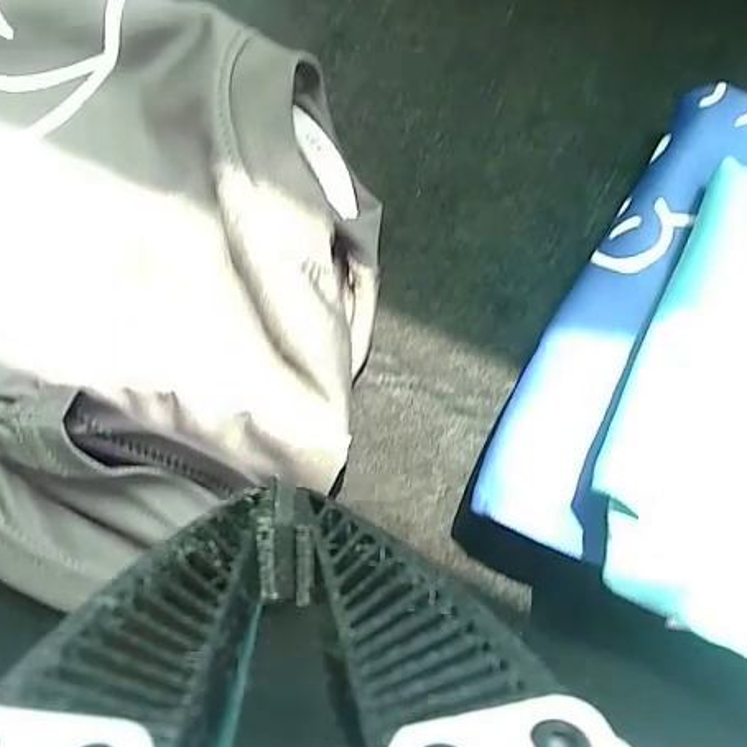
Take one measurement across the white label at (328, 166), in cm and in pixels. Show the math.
Real span ~ 4.5 cm
Opposite edges: (295, 105), (355, 216)
Span in pixels = sqrt((355 - 295)**2 + (216 - 105)**2) = 126 px
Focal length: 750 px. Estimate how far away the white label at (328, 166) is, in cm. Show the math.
Distance from the camera = focal length * real span / span in pixels = 750 * 4.5 / 126 = 26.8 cm
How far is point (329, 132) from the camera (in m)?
0.276
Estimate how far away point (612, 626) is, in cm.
30.2
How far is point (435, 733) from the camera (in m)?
0.076
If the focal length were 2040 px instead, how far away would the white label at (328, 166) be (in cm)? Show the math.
Distance from the camera = focal length * real span / span in pixels = 2040 * 4.5 / 126 = 72.9 cm
